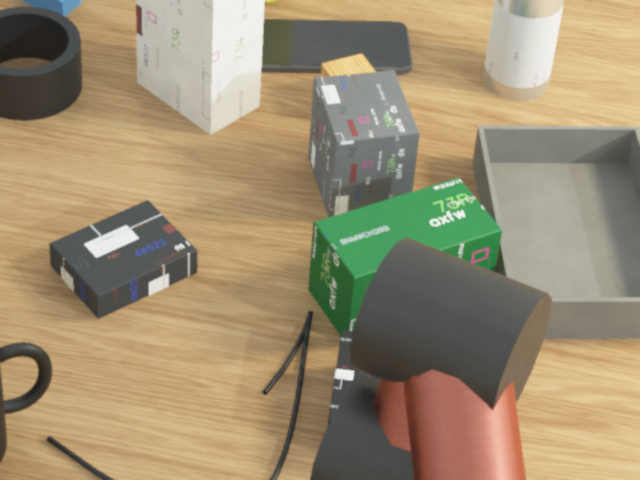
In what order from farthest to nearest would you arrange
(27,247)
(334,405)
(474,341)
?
(27,247), (334,405), (474,341)

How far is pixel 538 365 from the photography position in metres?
1.383

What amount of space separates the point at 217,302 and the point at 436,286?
0.406 metres

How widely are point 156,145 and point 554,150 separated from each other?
1.090 ft

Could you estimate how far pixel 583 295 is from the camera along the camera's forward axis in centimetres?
143.5

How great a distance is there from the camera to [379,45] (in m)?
1.643

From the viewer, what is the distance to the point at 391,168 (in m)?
1.457

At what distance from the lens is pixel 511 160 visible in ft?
5.063

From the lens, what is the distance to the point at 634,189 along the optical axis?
1.530 metres

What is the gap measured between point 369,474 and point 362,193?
44.6 centimetres

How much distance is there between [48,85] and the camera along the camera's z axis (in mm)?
1535

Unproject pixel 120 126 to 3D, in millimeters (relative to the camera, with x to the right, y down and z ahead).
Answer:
(-168, -96, 1555)

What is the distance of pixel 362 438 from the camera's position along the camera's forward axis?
106.2cm

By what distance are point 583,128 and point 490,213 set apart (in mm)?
126

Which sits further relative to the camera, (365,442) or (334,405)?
(334,405)

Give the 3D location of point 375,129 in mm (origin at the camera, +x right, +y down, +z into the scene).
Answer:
(43, -86, 1437)

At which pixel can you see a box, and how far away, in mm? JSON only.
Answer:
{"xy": [361, 140], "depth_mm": 1429}

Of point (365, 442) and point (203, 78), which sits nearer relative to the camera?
point (365, 442)
